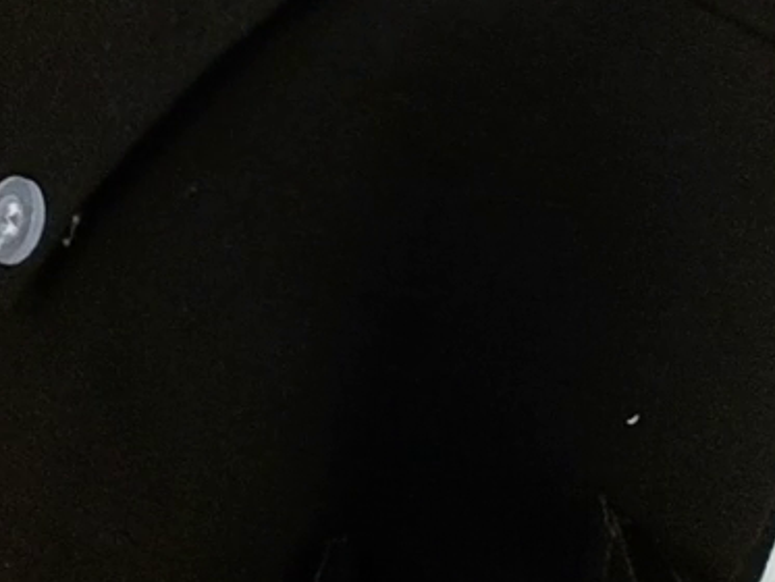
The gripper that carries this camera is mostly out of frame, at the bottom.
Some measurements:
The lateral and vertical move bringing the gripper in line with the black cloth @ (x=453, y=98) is 0cm left and 6cm up.
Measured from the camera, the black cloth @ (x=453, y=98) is 10cm away.
